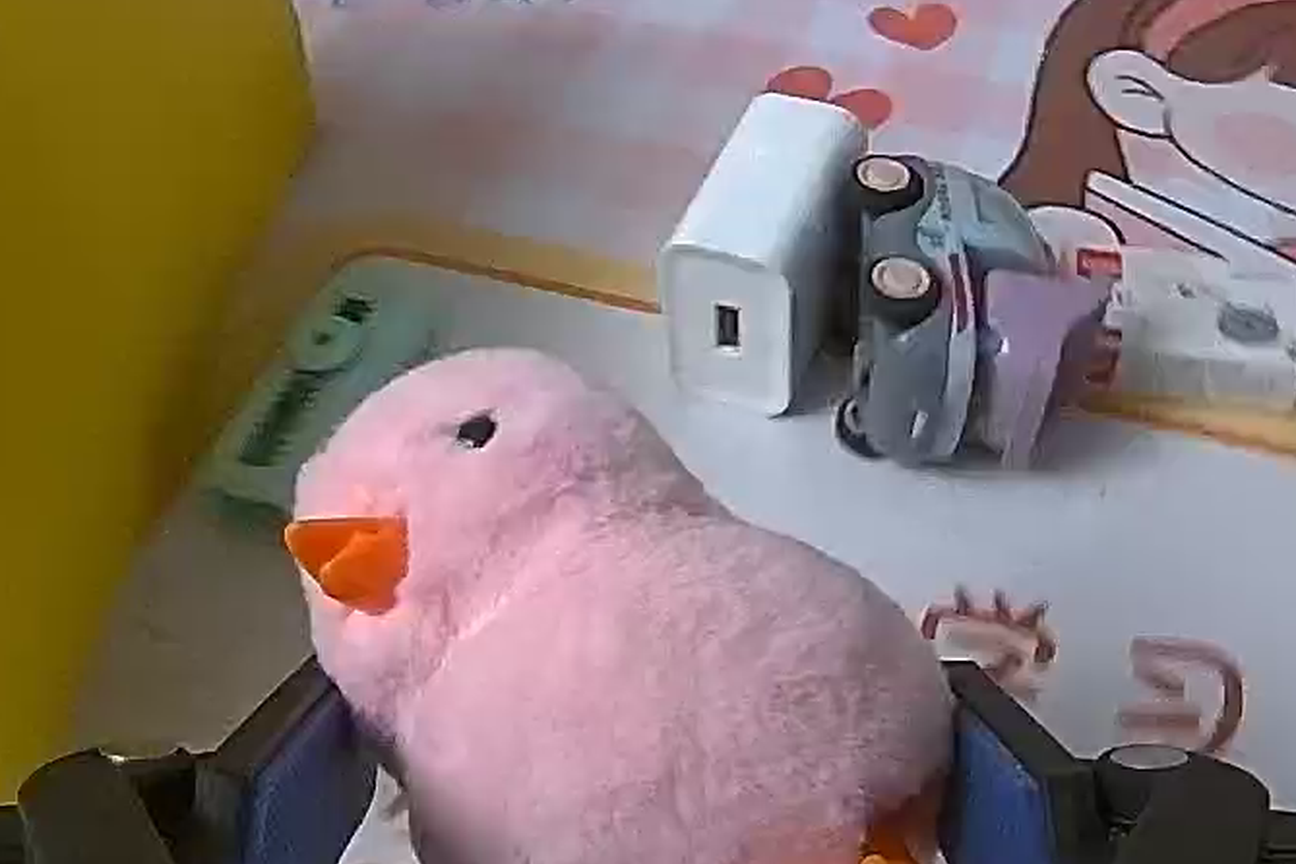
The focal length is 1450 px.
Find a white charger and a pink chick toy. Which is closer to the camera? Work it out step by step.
White charger: pixel (758, 281), depth ≈ 28.0 cm
Pink chick toy: pixel (632, 688), depth ≈ 11.5 cm
Comparison: 11.5 < 28.0
Closer to the camera: pink chick toy
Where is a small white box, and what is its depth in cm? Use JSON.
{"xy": [1213, 330], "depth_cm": 29.4}
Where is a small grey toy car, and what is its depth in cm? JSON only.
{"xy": [932, 320], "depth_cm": 26.8}
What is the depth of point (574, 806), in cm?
11.3
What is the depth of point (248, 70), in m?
0.337
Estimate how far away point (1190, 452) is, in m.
0.290
